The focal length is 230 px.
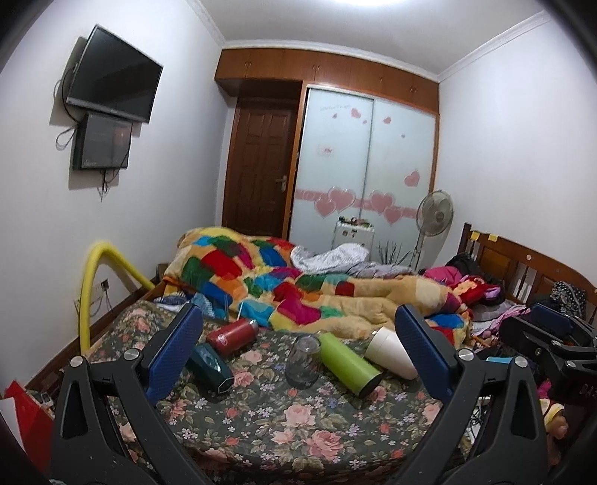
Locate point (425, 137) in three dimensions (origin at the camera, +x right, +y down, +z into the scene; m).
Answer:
(1.408, -1.165, 2.077)

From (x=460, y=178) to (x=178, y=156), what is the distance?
2593mm

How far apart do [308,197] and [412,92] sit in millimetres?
1736

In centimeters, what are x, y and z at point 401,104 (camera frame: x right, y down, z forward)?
(112.3, -150.3, 198.5)

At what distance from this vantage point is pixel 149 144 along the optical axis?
1.31 m

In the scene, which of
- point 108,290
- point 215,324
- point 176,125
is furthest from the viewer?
point 176,125

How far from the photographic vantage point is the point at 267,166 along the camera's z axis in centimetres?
283.1

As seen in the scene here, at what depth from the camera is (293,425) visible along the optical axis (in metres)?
0.30

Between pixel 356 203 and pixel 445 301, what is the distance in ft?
5.40

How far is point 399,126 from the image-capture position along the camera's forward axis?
2.07 metres

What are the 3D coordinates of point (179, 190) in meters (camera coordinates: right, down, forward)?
(-1.123, -0.486, 1.925)

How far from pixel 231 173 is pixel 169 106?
150.0 centimetres

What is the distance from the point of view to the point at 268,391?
0.37 meters

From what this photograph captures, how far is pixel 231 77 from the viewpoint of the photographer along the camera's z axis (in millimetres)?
1971

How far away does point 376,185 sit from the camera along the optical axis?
225.3 centimetres

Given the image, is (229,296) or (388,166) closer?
(229,296)

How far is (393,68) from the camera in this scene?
1.86 m

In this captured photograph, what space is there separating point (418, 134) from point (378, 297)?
2088mm

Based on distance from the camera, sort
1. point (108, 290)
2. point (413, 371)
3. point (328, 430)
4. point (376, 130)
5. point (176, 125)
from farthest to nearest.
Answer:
point (376, 130) > point (176, 125) > point (108, 290) > point (413, 371) > point (328, 430)

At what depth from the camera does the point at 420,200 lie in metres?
2.25

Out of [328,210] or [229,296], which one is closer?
[229,296]

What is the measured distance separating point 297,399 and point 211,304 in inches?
19.78
